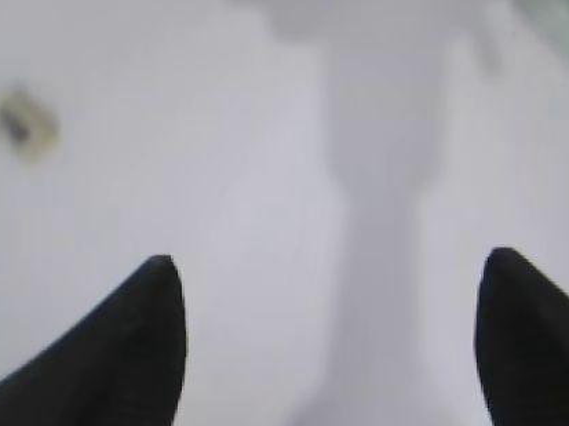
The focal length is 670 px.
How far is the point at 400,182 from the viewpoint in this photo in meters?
0.365

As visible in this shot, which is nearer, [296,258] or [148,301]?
[148,301]

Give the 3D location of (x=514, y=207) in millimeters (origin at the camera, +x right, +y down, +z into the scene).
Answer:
(127, -3, 365)

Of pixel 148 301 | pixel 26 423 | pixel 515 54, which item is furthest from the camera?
pixel 515 54

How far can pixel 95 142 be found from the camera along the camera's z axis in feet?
1.203

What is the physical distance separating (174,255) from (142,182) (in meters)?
0.043

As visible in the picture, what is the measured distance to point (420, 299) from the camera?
1.224ft

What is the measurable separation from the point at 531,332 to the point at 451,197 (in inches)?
11.01

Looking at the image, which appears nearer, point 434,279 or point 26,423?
point 26,423

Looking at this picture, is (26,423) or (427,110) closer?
(26,423)

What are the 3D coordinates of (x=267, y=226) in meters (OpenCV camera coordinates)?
(-0.009, 0.007, 0.370)

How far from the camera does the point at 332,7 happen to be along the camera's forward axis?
35.3cm

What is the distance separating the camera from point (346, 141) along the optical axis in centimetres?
36.3

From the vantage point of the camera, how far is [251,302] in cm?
37.6

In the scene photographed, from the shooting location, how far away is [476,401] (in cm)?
38.0

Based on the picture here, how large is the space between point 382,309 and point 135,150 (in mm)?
159

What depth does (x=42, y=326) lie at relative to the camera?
0.380 m

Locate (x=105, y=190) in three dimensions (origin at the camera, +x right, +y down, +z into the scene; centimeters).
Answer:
(-9.5, -1.2, 37.0)

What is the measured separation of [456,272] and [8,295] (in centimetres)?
24.0

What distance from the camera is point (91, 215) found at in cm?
37.2

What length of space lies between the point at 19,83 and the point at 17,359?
146 millimetres

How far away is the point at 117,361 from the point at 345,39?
293mm

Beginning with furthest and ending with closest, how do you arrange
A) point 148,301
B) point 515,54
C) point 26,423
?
point 515,54
point 148,301
point 26,423
